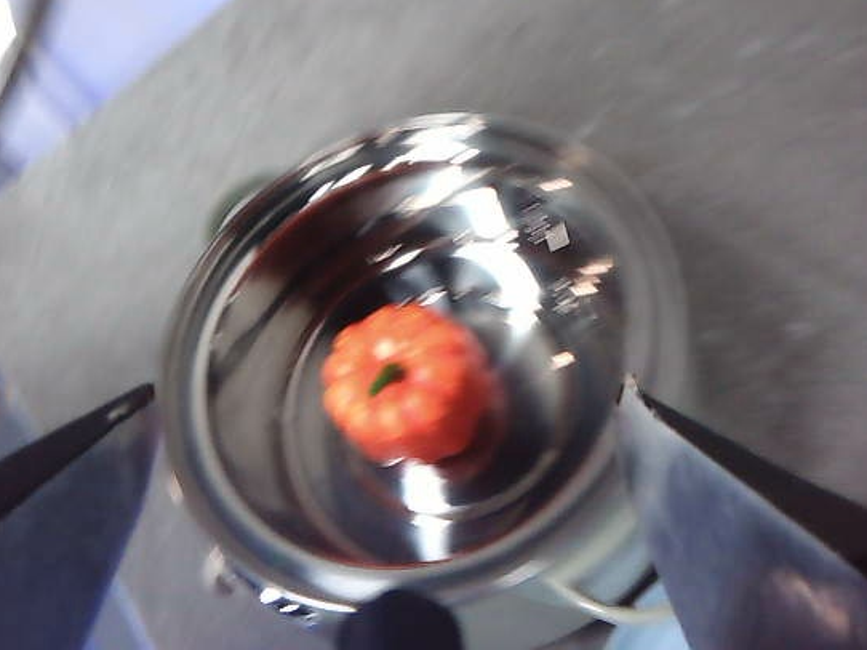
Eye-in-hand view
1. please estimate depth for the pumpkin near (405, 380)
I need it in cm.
33.3 cm
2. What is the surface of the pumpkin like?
Bumpy and ribbed
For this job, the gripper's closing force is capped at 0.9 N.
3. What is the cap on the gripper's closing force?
0.9 N
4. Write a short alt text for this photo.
A gripper is poised over a shiny metal container with a small toy pumpkin inside.
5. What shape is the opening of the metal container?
Round
